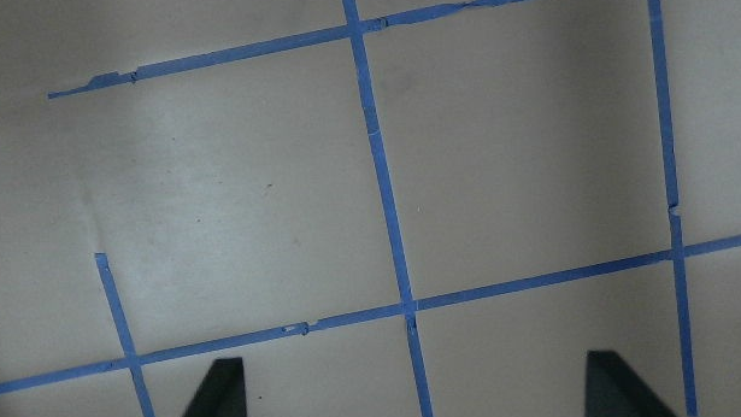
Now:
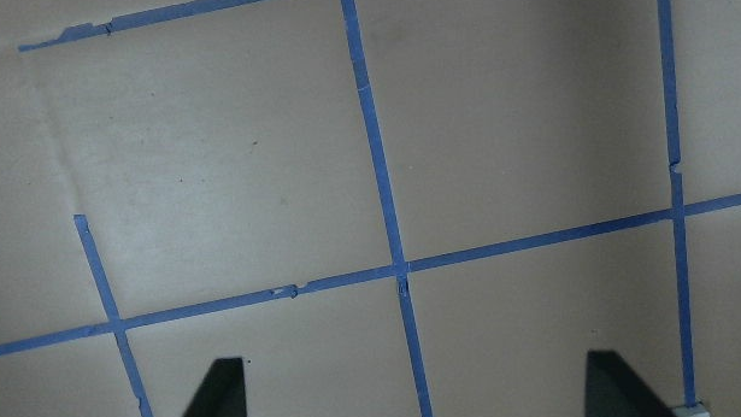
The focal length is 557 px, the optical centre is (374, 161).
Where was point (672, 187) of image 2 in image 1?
[672, 229]
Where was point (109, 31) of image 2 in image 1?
[134, 80]
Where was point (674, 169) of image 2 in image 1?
[672, 212]
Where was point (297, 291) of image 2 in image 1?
[307, 328]
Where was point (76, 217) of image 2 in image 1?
[97, 255]
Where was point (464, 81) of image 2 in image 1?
[470, 127]
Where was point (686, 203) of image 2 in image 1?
[685, 244]
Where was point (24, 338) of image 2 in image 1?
[42, 372]
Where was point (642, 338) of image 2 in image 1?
[646, 376]
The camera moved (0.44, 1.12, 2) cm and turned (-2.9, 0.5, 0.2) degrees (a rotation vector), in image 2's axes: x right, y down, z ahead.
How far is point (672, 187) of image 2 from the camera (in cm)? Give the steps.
Same point in image 1: (672, 229)
Lens distortion: small
Corrected for the turn = (672, 229) rotated by (2.9, -0.5, -0.2) degrees = (665, 199)
Shift in y = 199 - 187 = 12 px
Pixels from centre = 199 - 161 = 38 px
Depth = (focal length * move down - pixels from centre * move ahead) / shift = (557 * 1.12 - 38 * 2) / 12 = (623.84 - 76) / 12 = 547.84 / 12 = 45.7 cm
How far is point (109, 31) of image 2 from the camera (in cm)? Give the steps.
Same point in image 1: (134, 80)
Lens distortion: small
Corrected for the turn = (134, 80) rotated by (2.9, -0.5, -0.2) degrees = (126, 51)
Shift in y = 51 - 31 = 20 px
Pixels from centre = 51 - 161 = -110 px
Depth = (focal length * move down - pixels from centre * move ahead) / shift = (557 * 1.12 - (-110) * 2) / 20 = (623.84 - (-220)) / 20 = 843.84 / 20 = 42.2 cm
